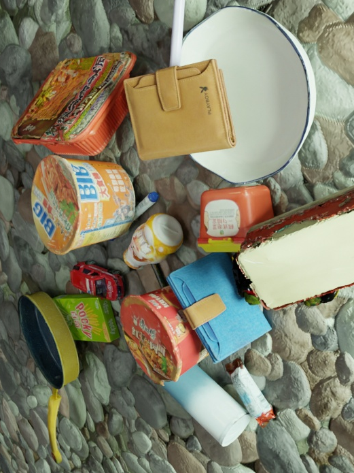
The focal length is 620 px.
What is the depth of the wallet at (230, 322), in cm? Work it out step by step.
Edges: (193, 262), (244, 346)
Actual span: about 13.2 cm
Apparent span = sqrt((244 - 193)^2 + (346 - 262)^2) = 98 px
Distance from the camera = focal length * actual span / apparent span = 620 * 13.2 / 98 = 83.5 cm
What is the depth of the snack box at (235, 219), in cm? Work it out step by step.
Edges: (199, 214), (274, 214)
Actual span: about 9.4 cm
Apparent span = 274 - 199 = 75 px
Distance from the camera = focal length * actual span / apparent span = 620 * 9.4 / 75 = 77.7 cm
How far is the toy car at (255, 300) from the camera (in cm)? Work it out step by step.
Edges: (230, 258), (336, 296)
Actual span: about 14.2 cm
Apparent span = sqrt((336 - 230)^2 + (296 - 258)^2) = 113 px
Distance from the camera = focal length * actual span / apparent span = 620 * 14.2 / 113 = 77.9 cm
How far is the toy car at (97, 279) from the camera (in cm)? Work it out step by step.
Edges: (70, 272), (124, 288)
Actual span: about 9.8 cm
Apparent span = sqrt((124 - 70)^2 + (288 - 272)^2) = 56 px
Distance from the camera = focal length * actual span / apparent span = 620 * 9.8 / 56 = 108.5 cm
